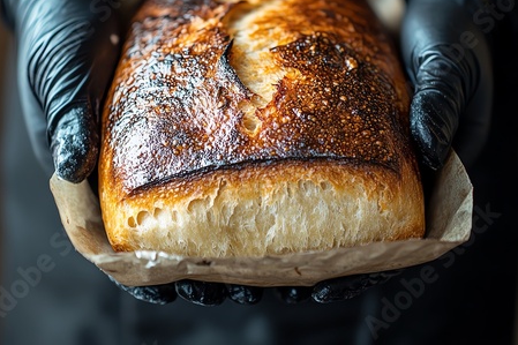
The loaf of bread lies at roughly 50.2 cm from the camera.
